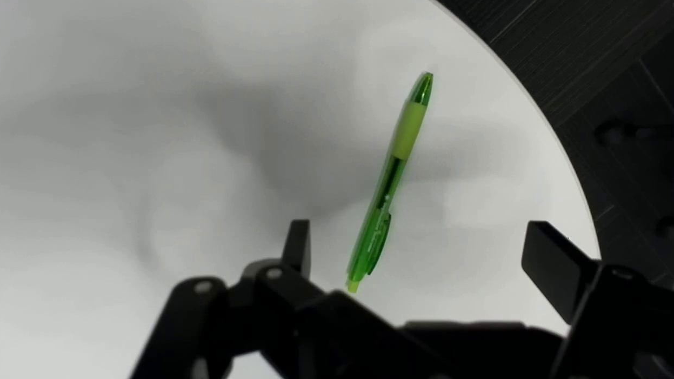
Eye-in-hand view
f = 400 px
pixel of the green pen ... (389, 180)
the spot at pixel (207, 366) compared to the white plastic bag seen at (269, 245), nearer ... Not in the image
